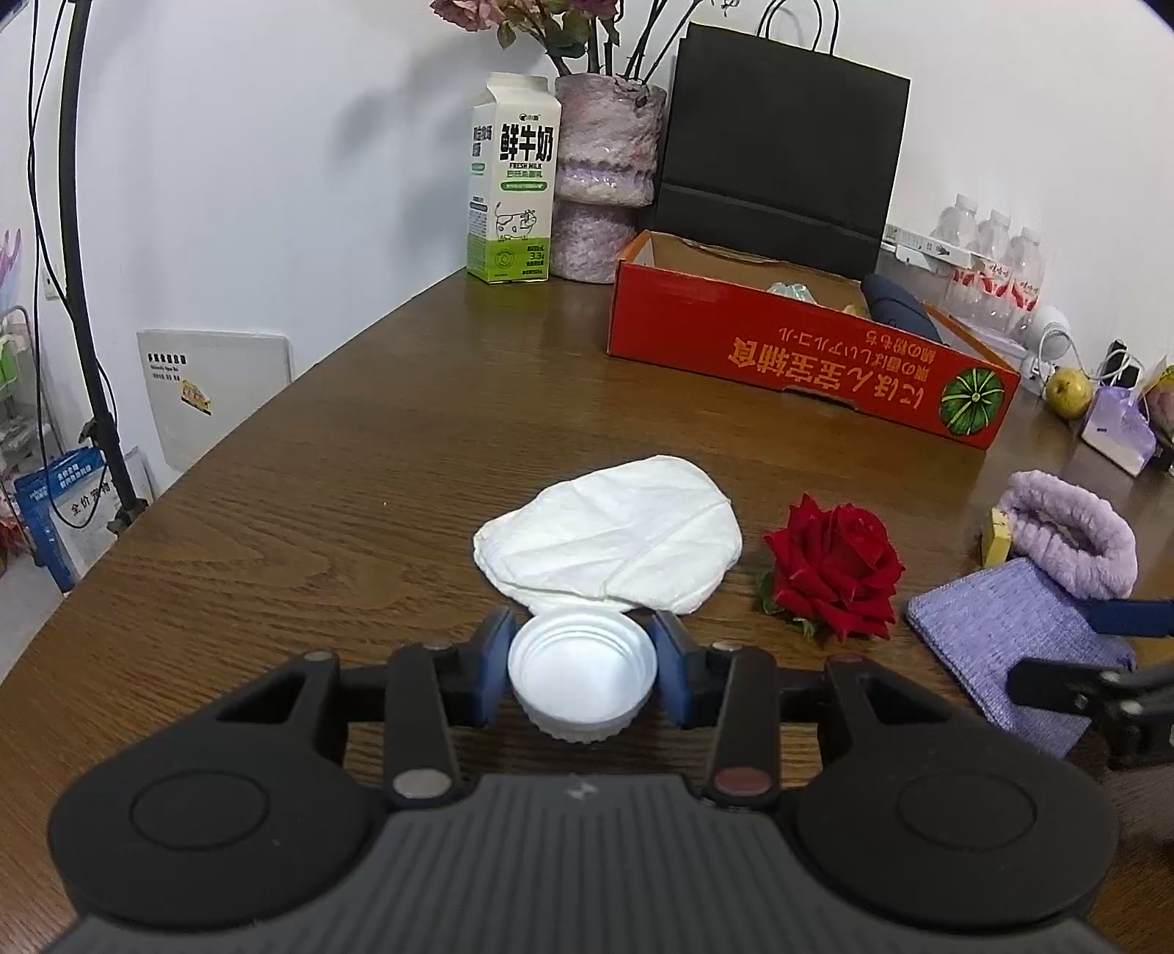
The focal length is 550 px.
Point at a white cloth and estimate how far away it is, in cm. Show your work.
Pixel: (650, 531)
Edges: (475, 534), (740, 534)
Apparent span = 740 - 475 = 265 px
Actual span ≈ 10.1 cm
Distance from the camera = focal length × actual span / apparent span = 550 × 10.1 / 265 = 21.0 cm
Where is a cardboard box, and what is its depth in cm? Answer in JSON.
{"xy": [690, 306], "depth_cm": 35.6}
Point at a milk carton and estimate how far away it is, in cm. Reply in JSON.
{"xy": [515, 114], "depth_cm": 44.8}
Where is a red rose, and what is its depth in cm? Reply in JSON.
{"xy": [837, 568], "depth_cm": 17.9}
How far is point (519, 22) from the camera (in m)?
0.40
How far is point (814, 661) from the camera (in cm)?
17.4
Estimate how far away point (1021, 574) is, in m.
0.21
